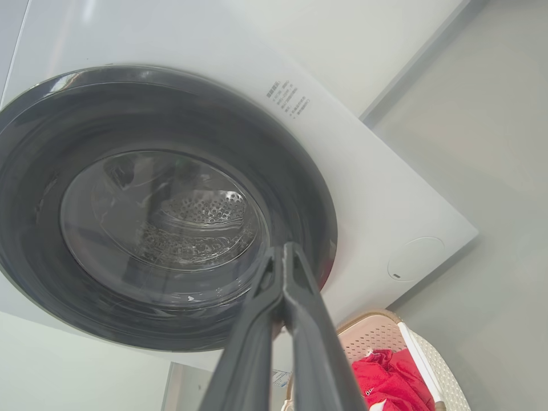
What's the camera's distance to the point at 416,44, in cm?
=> Approx. 83.8 cm.
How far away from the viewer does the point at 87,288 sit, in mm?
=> Approx. 418 mm.
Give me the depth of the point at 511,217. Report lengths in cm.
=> Approx. 46.7 cm.
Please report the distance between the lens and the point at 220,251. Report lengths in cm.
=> Approx. 51.5 cm.
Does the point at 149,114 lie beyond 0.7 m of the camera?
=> No.
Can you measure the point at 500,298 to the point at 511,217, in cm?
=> Approx. 14.5 cm.
